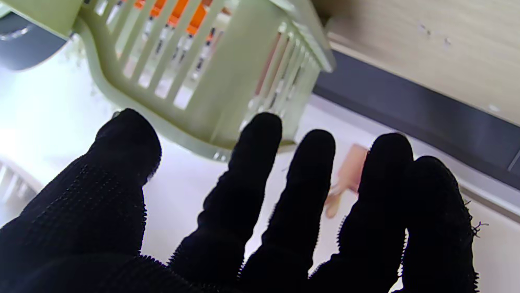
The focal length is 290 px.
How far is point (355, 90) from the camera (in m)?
0.577
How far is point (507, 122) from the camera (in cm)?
45.7
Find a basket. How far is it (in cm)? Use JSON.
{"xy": [196, 24], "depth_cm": 22.7}
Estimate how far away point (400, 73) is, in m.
0.484
